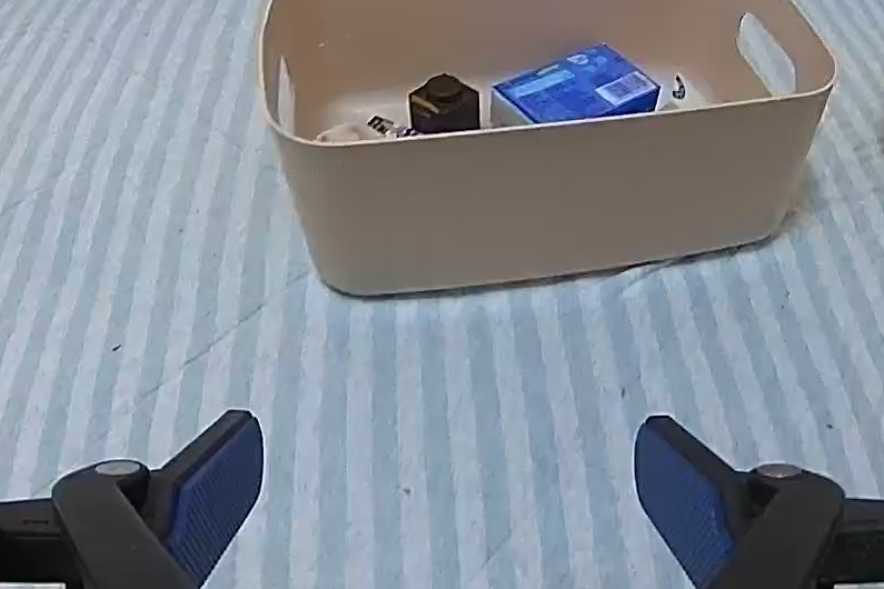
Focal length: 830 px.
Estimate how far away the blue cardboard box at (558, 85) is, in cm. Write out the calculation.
Physical size ≈ 10.4 cm
Edge pixels: (494, 92), (648, 76)
Apparent size = √((648 - 494)² + (92 - 76)²) = 155 px
Depth = focal length · physical size / apparent size = 830 · 10.4 / 155 = 55.7 cm
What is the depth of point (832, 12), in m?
0.651
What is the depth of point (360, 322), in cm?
43.4
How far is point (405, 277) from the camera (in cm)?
43.3
